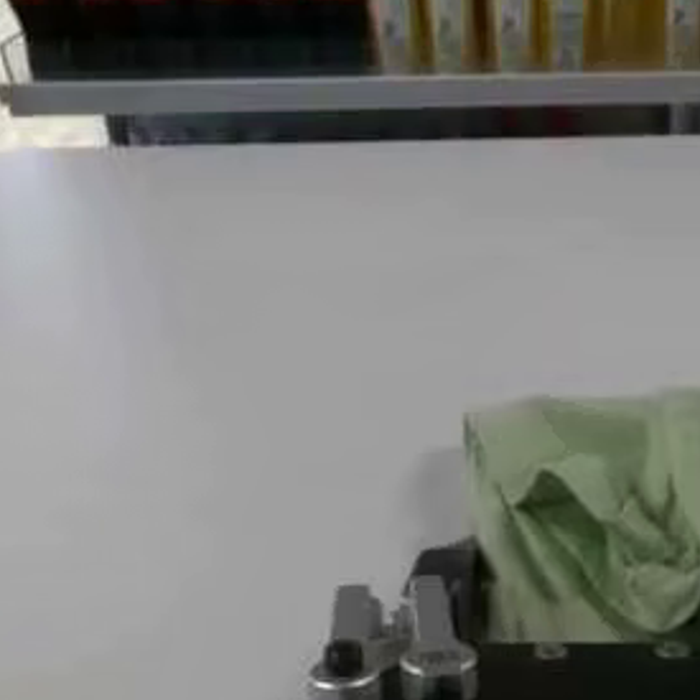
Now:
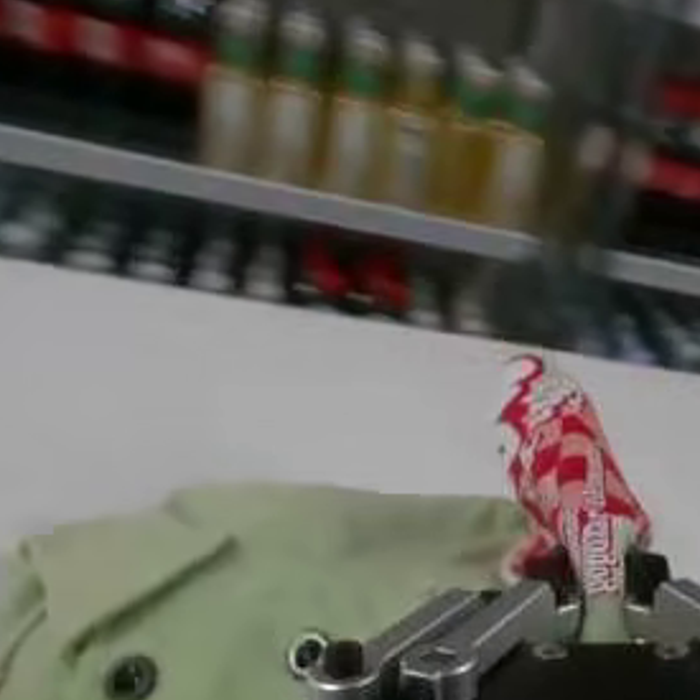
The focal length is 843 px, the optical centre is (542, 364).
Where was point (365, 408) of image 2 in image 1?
[546, 206]
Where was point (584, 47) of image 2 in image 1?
out of view
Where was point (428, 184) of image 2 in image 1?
[595, 39]
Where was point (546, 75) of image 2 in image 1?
out of view
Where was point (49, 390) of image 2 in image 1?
[248, 232]
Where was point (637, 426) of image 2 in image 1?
out of view
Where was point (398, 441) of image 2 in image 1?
[583, 227]
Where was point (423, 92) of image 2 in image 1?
out of view
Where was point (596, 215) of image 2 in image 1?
out of view
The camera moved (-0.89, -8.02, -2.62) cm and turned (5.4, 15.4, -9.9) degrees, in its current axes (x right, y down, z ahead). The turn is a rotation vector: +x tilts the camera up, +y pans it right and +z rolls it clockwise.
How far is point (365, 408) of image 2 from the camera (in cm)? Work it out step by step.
In image 1: (546, 206)
Lens distortion: small
With the camera's turn undone = (546, 206) rotated by (-5.4, -15.4, 9.9) degrees = (338, 267)
Disparity in y = 267 - 408 = -141 px
Pixels from centre = 267 - 364 = -97 px
Depth = (focal length * move down - pixels from centre * move ahead) / disparity = (843 * (-8.02) - (-97) * (-2.62)) / (-141) = (-6760.86 - 254.14) / (-141) = -7015 / (-141) = 49.8 cm
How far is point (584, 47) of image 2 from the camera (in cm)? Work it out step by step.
In image 1: out of view, so can't triangulate
Depth ≈ 106.4 cm
